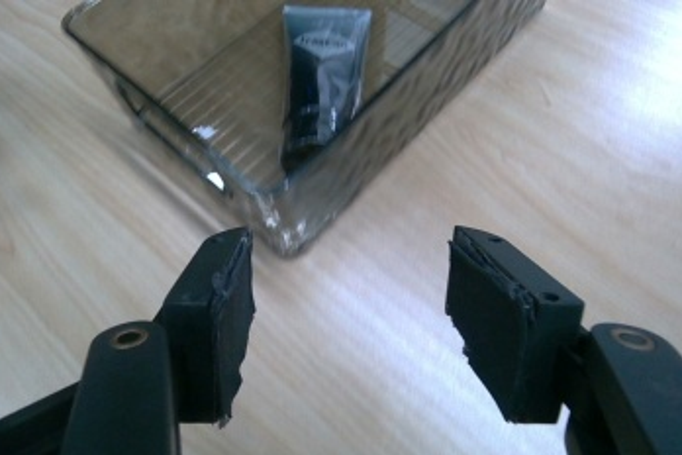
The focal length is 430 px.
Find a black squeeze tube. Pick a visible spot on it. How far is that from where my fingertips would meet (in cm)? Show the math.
Where the fingertips would meet: pixel (348, 259), depth ≈ 11.2 cm
Black squeeze tube: pixel (326, 32), depth ≈ 26.9 cm
Ahead = object depth − fingertip depth = 26.9 − 11.2 = 15.7 cm
Right of the fingertips ≈ -0.2 cm
Down from the fingertips ≈ -13.5 cm
Straight-line distance = √(ahead² + right² + down²) = √(15.7² + (-0.2)² + (-13.5)²) = 20.7 cm
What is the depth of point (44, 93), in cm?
29.7
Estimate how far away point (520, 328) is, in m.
0.072
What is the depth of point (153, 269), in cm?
23.8
